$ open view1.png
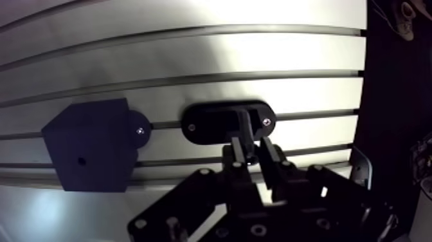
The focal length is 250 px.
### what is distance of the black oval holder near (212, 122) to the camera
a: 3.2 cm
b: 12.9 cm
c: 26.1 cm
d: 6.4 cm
c

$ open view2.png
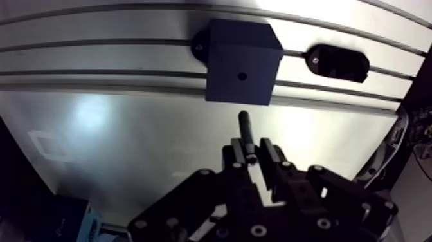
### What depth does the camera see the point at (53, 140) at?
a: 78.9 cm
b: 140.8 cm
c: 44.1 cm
c

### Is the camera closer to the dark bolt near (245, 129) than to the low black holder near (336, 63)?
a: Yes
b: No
a

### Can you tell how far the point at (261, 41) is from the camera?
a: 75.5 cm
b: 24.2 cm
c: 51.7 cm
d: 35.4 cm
b

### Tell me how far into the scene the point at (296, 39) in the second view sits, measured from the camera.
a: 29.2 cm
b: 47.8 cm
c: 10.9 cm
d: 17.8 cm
a

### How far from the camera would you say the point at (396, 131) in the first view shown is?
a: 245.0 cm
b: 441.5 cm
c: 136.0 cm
c

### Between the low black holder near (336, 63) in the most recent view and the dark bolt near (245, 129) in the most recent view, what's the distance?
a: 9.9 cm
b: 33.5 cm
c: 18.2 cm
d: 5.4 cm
c

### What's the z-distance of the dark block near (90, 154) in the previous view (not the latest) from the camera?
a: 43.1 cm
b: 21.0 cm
b

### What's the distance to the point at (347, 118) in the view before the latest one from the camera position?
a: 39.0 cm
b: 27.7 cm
b

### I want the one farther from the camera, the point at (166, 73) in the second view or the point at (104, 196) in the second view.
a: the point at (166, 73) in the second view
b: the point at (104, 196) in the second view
b

